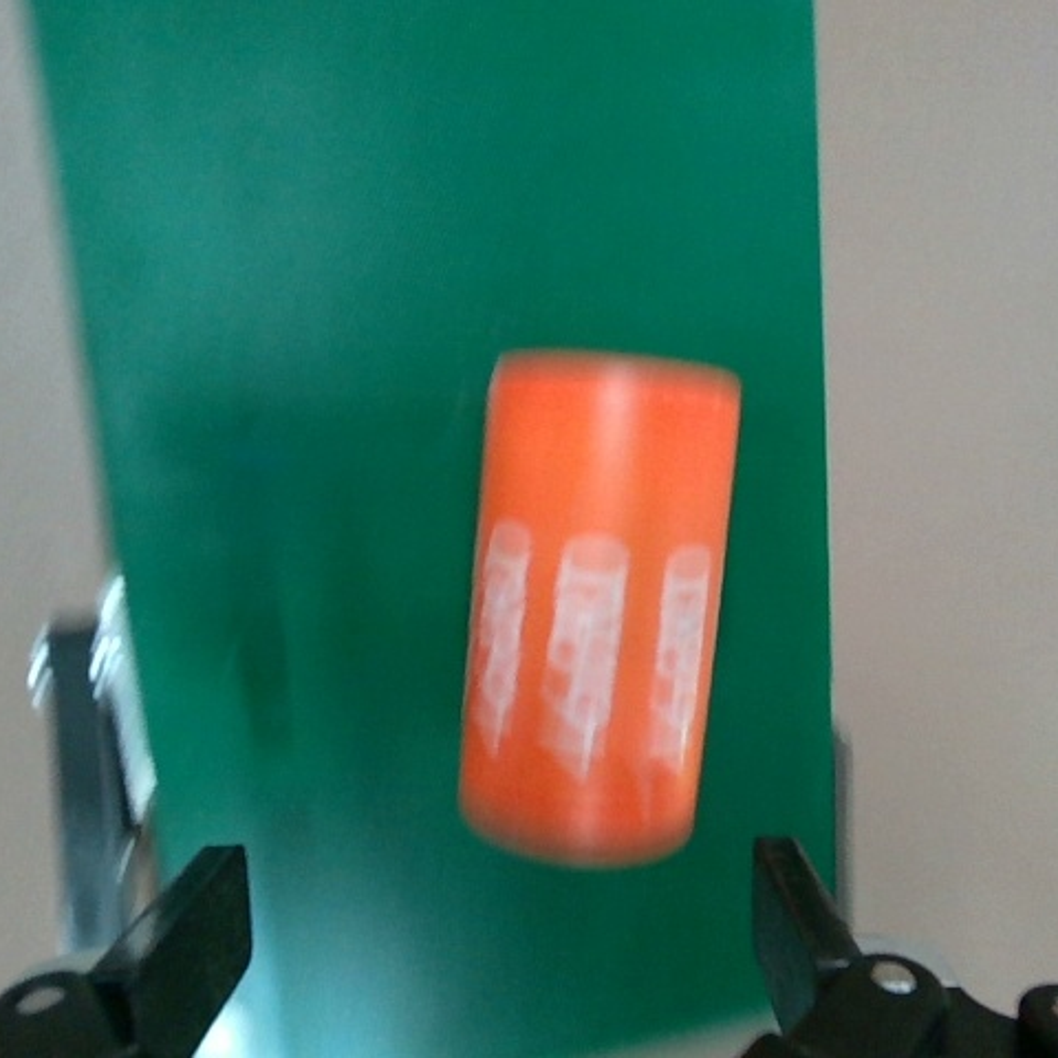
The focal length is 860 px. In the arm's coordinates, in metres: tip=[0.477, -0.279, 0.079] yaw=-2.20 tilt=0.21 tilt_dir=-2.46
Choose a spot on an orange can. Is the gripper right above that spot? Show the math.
Orange can: pixel (609, 446)
Spot straight below the gripper: (492, 812)
Gap right in the picture ~ 0.018 m
Gap up in the picture ~ 0.080 m
Picture right, in the arm's axes = (cos(yaw), sin(yaw)) = (cos(-2.20), sin(-2.20)) = (-0.589, -0.808)
Picture up, in the arm's axes = (-sin(yaw), cos(yaw)) = (0.808, -0.589)
Move = gap right * picture right + gap up * picture up = 0.018 * (-0.589, -0.808) + 0.080 * (0.808, -0.589) = (0.054, -0.062) m
Target = tip + move = (0.477, -0.279) + (0.054, -0.062) = (0.531, -0.341) m
Length of the move = sqrt(0.054**2 + (-0.062)**2) = 0.082 m
Lined up (within 0.02 m)? 0.082 >= 0.02, so no
